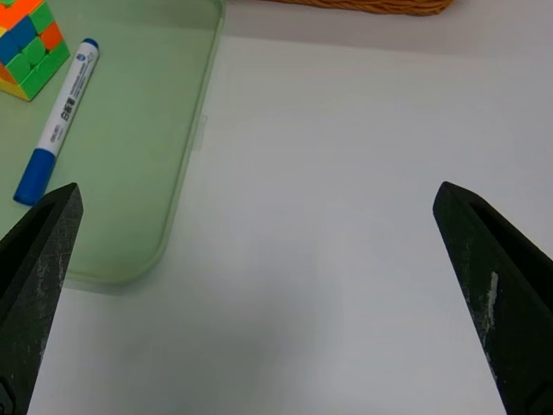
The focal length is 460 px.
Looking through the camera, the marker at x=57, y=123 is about 30.3 centimetres away.
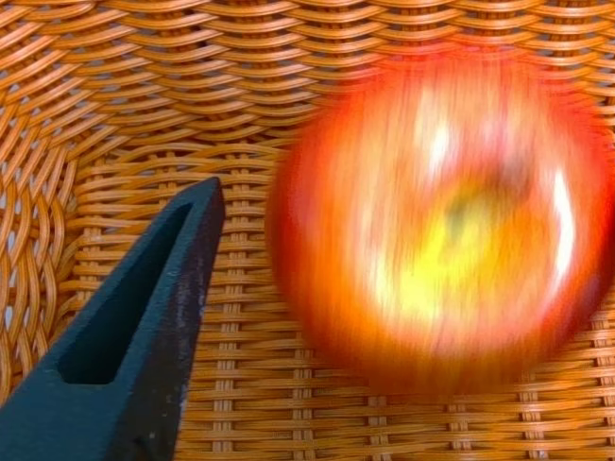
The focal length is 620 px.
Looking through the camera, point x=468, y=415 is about 18.6 centimetres away.
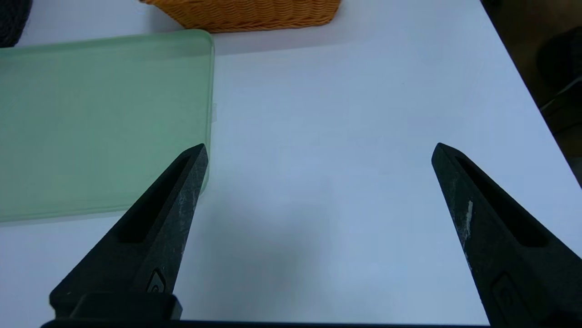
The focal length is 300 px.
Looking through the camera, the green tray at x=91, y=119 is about 37.5 centimetres away.
